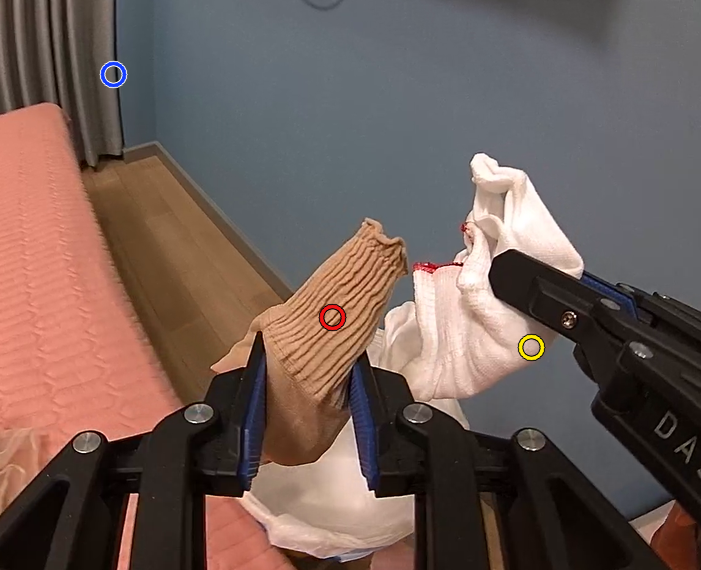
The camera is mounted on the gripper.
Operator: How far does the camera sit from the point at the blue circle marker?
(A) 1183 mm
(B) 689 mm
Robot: A
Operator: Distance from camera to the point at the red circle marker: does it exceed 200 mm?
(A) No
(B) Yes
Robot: A
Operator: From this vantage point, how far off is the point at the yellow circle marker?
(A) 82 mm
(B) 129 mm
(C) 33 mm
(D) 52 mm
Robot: B
